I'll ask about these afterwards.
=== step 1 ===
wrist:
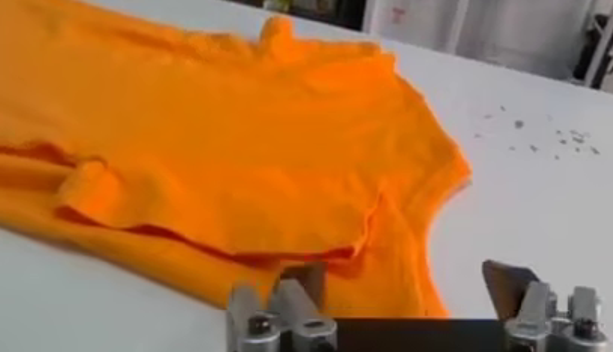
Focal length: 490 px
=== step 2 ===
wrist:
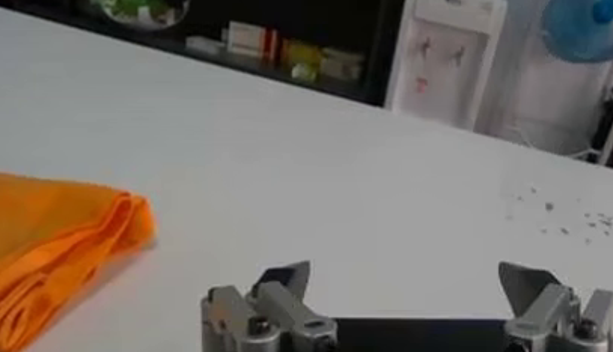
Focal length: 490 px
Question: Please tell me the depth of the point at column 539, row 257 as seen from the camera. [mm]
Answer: approximately 375 mm

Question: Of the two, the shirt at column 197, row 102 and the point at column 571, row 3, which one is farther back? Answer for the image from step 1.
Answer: the point at column 571, row 3

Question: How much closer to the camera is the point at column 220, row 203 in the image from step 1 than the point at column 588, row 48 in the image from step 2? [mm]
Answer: 963 mm

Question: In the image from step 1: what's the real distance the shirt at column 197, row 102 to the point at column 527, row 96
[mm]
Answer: approximately 327 mm

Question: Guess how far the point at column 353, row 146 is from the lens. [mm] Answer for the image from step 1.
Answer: approximately 364 mm

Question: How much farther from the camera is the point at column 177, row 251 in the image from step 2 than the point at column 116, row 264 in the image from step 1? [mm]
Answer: 79 mm

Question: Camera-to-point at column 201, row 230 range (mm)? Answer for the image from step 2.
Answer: approximately 360 mm

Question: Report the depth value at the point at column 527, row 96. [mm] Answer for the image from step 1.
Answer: approximately 486 mm

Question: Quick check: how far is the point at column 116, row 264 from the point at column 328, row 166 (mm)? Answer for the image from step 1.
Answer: approximately 144 mm

